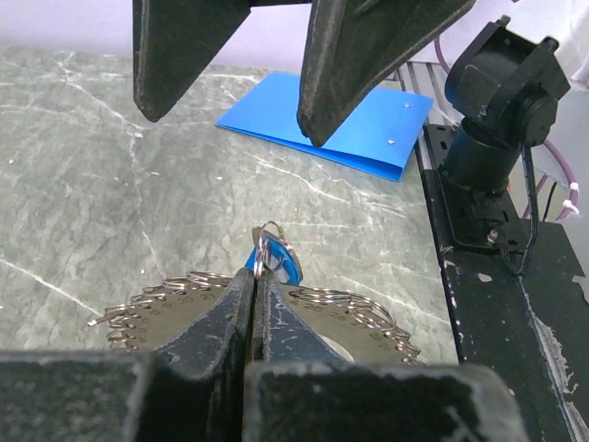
How far back from the lens is the spot at pixel column 32, row 184? Roughly is fine. -> 16 inches.
I need to know which of the spot at pixel column 433, row 323 and the spot at pixel column 8, row 176 is farther from the camera. -> The spot at pixel column 8, row 176.
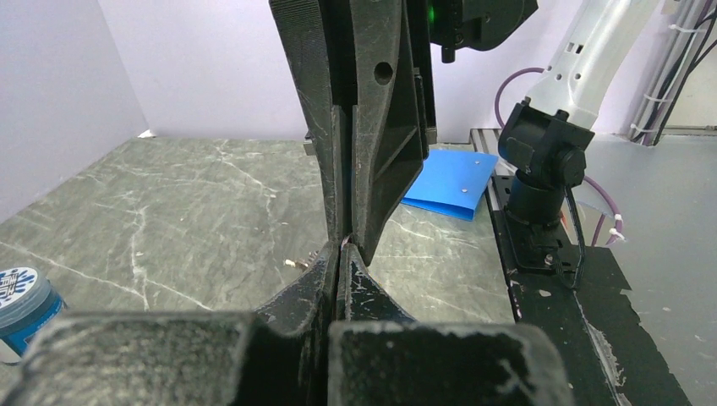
How far back from the lens is the spot at pixel column 370, row 38? Roughly is fine. -> 6 inches.
I need to know which of the spot at pixel column 70, row 168 and the spot at pixel column 356, row 67 is farther from the camera. -> The spot at pixel column 70, row 168.
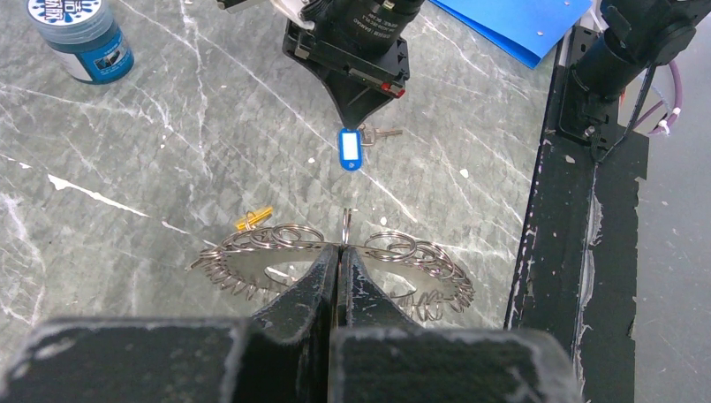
How far back from the lens is the spot at pixel column 522, row 180? Roughly is fine. -> 16 inches.
I need to know which of the spot at pixel column 688, row 269 and the spot at pixel column 97, row 228 is farther from the camera. -> The spot at pixel column 688, row 269.
